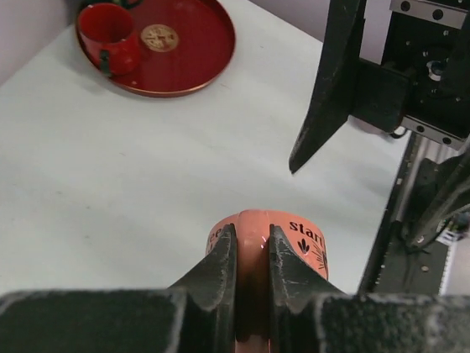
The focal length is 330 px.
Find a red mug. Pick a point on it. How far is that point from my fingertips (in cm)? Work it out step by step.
Where the fingertips would meet: at (255, 232), depth: about 14.9 cm
Red mug: at (108, 34), depth: about 58.6 cm
Forward = object depth - fingertip depth = 58.6 - 14.9 = 43.7 cm
Right of the fingertips: about -27.1 cm
Down from the fingertips: about -30.3 cm
Distance = sqrt(forward^2 + right^2 + down^2) = sqrt(43.7^2 + (-27.1)^2 + (-30.3)^2) = 59.7 cm
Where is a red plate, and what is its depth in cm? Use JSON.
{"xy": [185, 62], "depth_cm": 64.4}
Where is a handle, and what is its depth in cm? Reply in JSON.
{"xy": [104, 54], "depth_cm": 52.3}
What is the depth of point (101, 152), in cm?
54.7
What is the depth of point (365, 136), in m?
0.686
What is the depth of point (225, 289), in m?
0.079
